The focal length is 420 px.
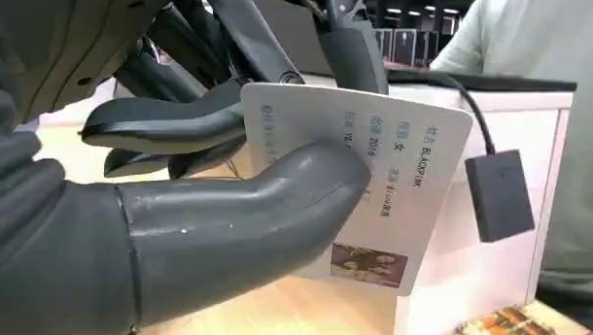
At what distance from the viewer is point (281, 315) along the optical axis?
45.9 centimetres

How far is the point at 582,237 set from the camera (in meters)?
0.604

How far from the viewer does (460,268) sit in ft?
1.339

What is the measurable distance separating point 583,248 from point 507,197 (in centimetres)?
39.6

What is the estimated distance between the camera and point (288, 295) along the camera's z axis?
0.494 metres

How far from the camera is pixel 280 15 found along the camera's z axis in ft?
1.668

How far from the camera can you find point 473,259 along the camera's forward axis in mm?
414

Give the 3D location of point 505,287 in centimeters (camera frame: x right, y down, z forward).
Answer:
(23.2, 13.4, 45.2)

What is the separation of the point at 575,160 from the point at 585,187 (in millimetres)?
43

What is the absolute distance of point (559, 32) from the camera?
0.592m

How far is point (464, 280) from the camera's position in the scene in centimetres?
41.5

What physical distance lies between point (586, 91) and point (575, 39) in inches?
3.13

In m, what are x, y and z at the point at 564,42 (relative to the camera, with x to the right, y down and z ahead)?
(0.392, -0.184, 0.583)

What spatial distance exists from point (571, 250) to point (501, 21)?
392mm

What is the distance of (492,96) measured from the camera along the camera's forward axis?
36.7 cm

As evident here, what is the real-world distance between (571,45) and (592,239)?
0.290 metres

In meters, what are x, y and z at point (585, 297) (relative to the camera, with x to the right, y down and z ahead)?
(0.446, 0.201, 0.618)
